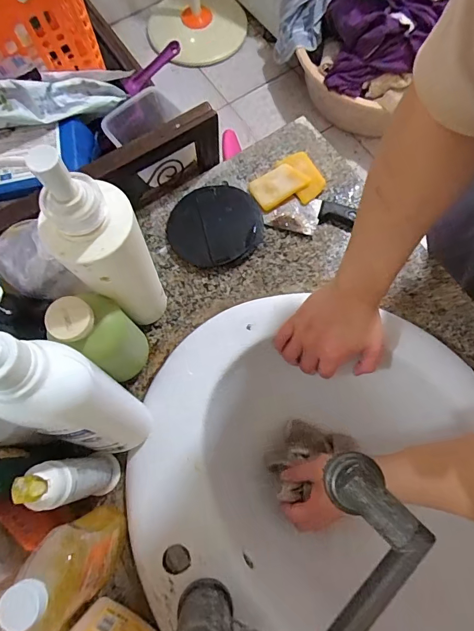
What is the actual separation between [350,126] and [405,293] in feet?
3.452

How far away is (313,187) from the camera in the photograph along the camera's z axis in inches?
21.49

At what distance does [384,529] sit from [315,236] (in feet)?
1.202

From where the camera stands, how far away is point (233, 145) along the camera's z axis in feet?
2.882

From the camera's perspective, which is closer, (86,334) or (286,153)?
(86,334)

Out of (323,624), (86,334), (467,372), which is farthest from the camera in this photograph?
(467,372)

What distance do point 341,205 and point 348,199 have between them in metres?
0.016

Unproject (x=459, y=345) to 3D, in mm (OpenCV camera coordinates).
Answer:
(275, 37, 494)

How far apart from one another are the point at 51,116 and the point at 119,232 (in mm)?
301

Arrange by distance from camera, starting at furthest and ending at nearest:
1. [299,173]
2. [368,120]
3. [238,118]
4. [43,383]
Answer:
[238,118]
[368,120]
[299,173]
[43,383]

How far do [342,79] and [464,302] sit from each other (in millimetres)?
979

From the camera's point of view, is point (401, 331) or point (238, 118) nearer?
point (401, 331)

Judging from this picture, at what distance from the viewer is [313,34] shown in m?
1.267

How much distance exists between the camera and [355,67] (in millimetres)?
1172

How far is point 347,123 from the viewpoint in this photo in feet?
4.404

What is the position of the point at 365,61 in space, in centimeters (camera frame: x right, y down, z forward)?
(37.4, -74.1, 115.8)

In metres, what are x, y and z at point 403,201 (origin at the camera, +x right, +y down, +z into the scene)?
(0.147, -0.101, 0.351)

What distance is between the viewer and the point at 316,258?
53.2 cm

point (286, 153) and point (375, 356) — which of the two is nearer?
point (375, 356)

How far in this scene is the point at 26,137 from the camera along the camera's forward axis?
20.14 inches

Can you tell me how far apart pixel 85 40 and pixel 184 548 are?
66.7 cm

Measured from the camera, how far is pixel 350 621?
26.7 centimetres

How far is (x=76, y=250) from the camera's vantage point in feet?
1.018
